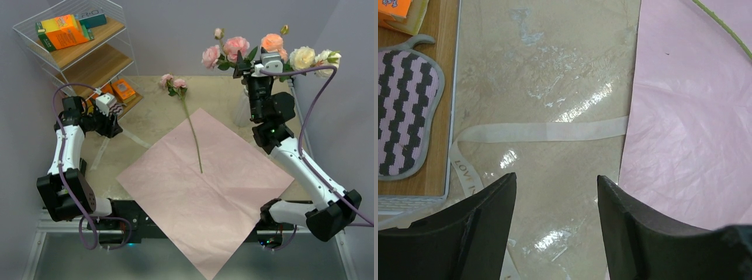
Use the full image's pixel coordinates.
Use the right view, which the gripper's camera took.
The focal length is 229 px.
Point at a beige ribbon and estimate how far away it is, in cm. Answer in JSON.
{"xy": [548, 131], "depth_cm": 30.4}
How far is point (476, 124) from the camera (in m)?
0.295
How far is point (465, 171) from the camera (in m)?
0.287
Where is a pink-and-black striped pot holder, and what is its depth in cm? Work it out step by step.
Position in the image: (404, 111)
Opposite edges: (411, 37), (411, 175)
Span in the image = 175 - 37 = 138 px
Physical span ≈ 16.2 cm
Distance from the camera = focal length · physical span / span in the image = 229 · 16.2 / 138 = 26.9 cm
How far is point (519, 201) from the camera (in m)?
0.295
